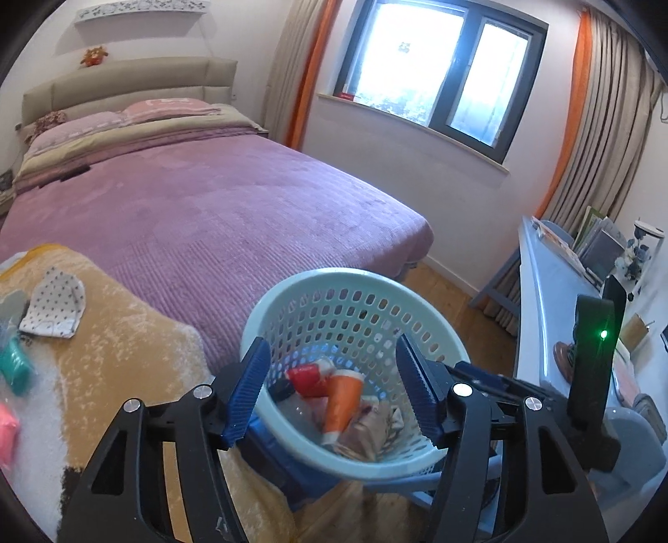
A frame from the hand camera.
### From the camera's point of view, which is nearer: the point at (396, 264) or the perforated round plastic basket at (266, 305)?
The perforated round plastic basket at (266, 305)

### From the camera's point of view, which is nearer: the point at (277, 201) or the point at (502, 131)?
The point at (277, 201)

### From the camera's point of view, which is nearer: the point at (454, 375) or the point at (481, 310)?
The point at (454, 375)

